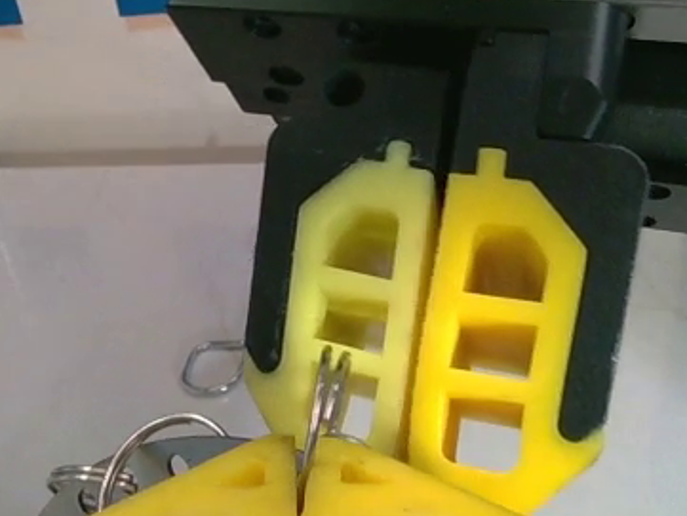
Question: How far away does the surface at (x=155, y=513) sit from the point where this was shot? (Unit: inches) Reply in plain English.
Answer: The depth is 2.9 inches.

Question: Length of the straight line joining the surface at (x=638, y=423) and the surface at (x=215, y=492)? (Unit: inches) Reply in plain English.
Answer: About 14.2 inches.

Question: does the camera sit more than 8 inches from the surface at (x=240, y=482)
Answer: No

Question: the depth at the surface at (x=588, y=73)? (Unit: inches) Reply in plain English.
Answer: I'd estimate 4.0 inches.

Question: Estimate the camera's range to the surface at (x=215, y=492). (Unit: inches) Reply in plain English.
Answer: Maybe 3.1 inches.

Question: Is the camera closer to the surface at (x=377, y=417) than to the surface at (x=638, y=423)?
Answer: Yes

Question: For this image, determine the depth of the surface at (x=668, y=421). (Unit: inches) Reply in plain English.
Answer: Its depth is about 15.5 inches.

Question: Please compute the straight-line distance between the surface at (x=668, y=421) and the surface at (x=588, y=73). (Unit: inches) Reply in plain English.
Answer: About 13.2 inches apart.

